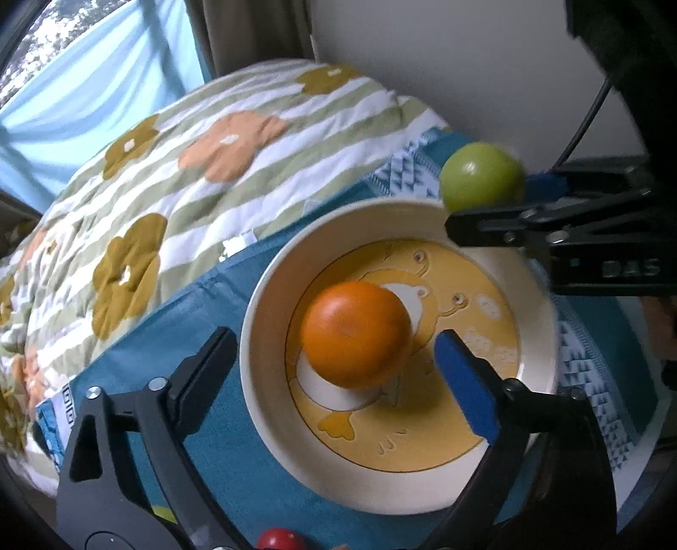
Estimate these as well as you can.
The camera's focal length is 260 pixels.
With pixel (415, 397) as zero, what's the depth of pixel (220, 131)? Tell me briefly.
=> Around 45.3 centimetres deeper.
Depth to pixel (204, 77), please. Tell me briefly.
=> About 92.4 centimetres from the camera.
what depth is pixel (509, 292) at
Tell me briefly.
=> Looks like 16.0 centimetres.
